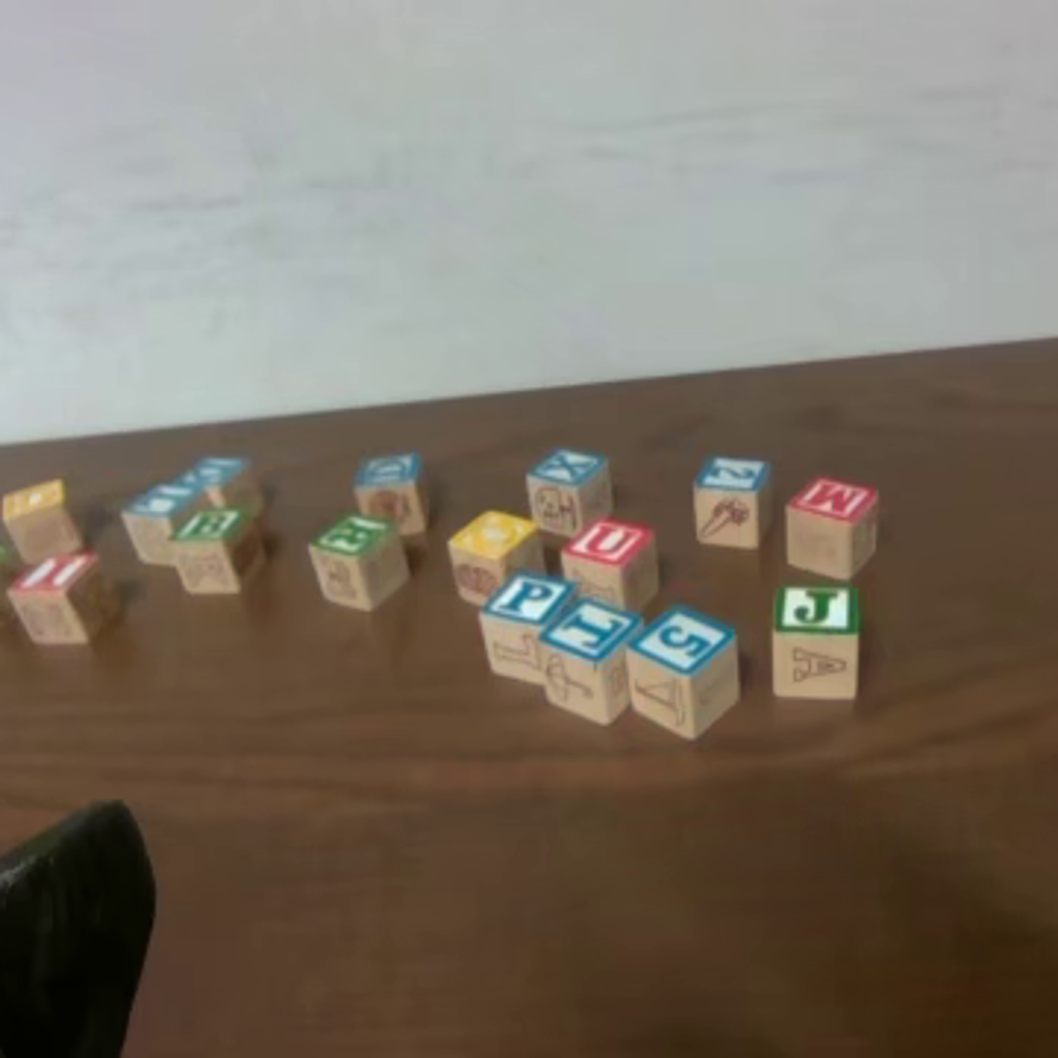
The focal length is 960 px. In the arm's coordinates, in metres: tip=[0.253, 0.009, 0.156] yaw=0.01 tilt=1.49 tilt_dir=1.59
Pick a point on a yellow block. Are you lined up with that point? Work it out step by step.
Yellow block: pixel (495, 530)
Going straight down, the gripper lands: below the image
Gap right in the image ≈ -0.065 m
Gap up in the image ≈ 0.298 m
Image right, in the arm's axes = (cos(yaw), sin(yaw)) = (cos(0.01), sin(0.01)) = (1.000, 0.010)
Image up, in the arm's axes = (-sin(yaw), cos(yaw)) = (-0.010, 1.000)
Move = gap right · image right + gap up · image up = -0.065 · (1.000, 0.010) + 0.298 · (-0.010, 1.000) = (-0.068, 0.297) m
Target = tip + move = (0.253, 0.009) + (-0.068, 0.297) = (0.185, 0.306) m
Length of the move = √((-0.068)² + 0.297²) = 0.305 m
Lined up (within 0.02 m)? 0.305 ≥ 0.02, so no
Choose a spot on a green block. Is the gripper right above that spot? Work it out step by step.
Green block: pixel (815, 612)
Going straight down, the gripper lands: below the image
Gap right in the image ≈ 0.060 m
Gap up in the image ≈ 0.220 m
Image right, in the arm's axes = (cos(yaw), sin(yaw)) = (cos(0.01), sin(0.01)) = (1.000, 0.010)
Image up, in the arm's axes = (-sin(yaw), cos(yaw)) = (-0.010, 1.000)
Move = gap right · image right + gap up · image up = 0.060 · (1.000, 0.010) + 0.220 · (-0.010, 1.000) = (0.058, 0.221) m
Target = tip + move = (0.253, 0.009) + (0.058, 0.221) = (0.311, 0.230) m
Length of the move = √(0.058² + 0.221²) = 0.228 m
Lined up (within 0.02 m)? 0.228 ≥ 0.02, so no
